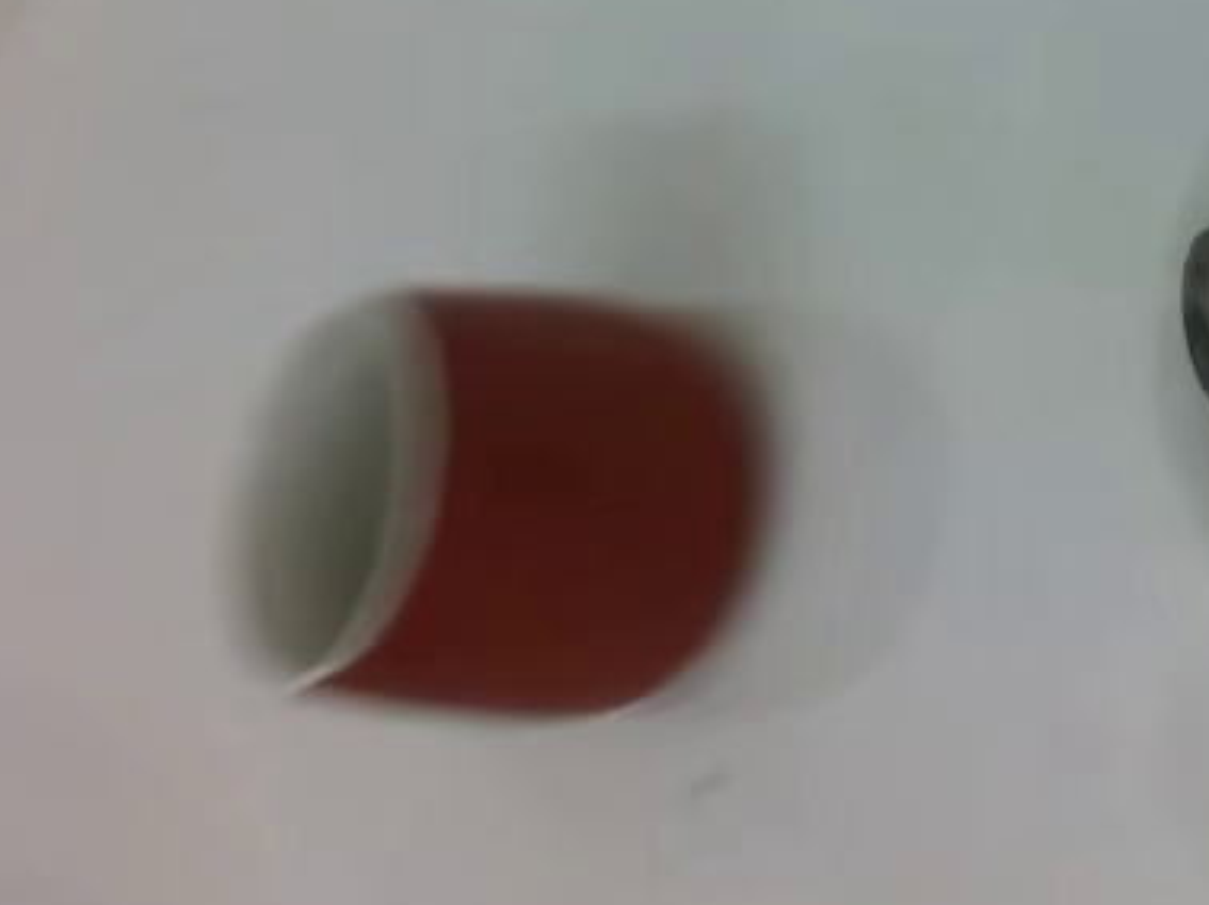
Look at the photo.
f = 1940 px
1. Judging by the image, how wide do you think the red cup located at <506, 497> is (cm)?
10.7 centimeters
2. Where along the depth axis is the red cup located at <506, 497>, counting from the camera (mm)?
380 millimeters
